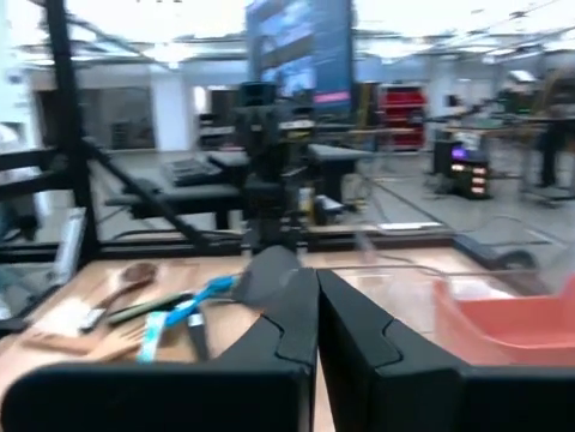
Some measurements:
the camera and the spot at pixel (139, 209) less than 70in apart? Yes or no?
Yes
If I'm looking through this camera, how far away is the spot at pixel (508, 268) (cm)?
It's about 64.9cm away.
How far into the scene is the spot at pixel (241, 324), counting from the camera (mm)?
Roughly 519mm from the viewpoint.
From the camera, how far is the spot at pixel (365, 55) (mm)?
The camera is 5240mm from the spot at pixel (365, 55).
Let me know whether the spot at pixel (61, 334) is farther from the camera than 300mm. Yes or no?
Yes
